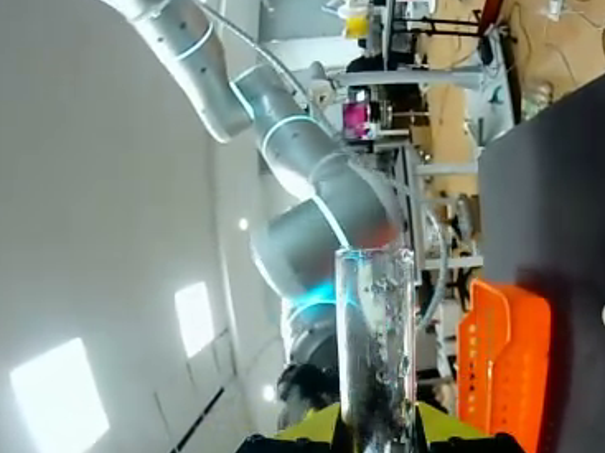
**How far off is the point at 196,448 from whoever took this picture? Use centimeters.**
roughly 258.9cm

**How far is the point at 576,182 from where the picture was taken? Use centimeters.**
roughly 28.1cm

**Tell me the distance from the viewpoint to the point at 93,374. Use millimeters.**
roughly 1752mm

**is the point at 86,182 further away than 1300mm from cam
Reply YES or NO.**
YES

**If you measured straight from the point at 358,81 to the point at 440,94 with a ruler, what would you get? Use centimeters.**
roughly 176.5cm

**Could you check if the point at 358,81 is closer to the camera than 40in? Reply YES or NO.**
NO

